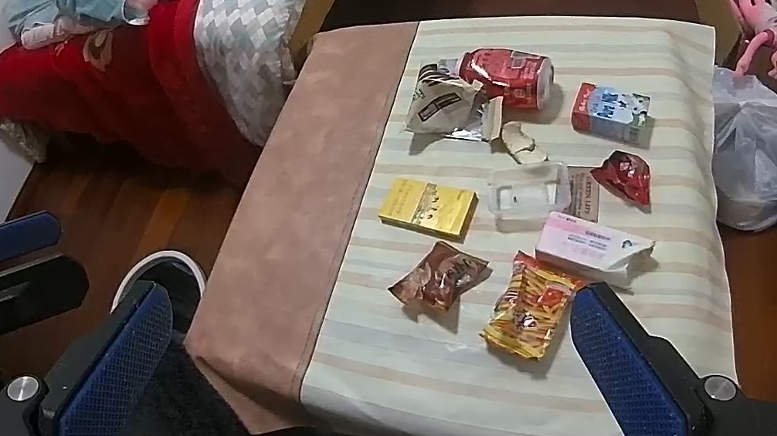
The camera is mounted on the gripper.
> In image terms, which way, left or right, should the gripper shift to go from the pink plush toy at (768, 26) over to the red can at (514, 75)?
left
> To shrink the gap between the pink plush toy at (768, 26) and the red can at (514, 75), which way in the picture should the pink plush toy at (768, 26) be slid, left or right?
left
